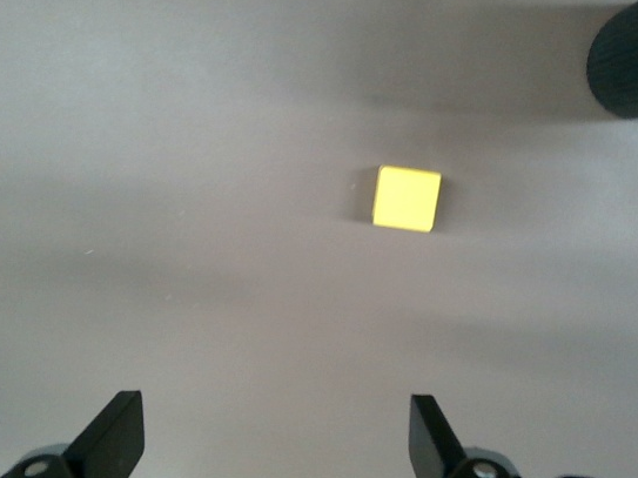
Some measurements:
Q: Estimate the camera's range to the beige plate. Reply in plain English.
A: I'd need a view that shows the beige plate, and this one doesn't.
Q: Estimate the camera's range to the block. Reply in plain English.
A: The block appears at a camera distance of 0.387 meters.
